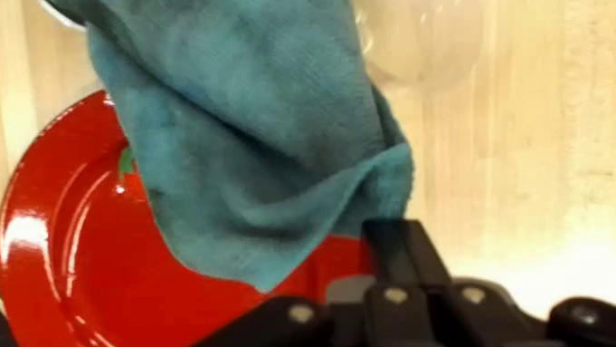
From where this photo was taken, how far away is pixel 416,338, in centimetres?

Estimated at 11 centimetres.

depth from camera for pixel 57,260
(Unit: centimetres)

Roughly 45 centimetres.

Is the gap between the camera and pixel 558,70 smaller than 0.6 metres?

yep

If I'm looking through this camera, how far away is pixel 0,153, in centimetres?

47 centimetres from the camera.

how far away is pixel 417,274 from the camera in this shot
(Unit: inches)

I'd estimate 5 inches.

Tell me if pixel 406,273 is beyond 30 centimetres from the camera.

nope

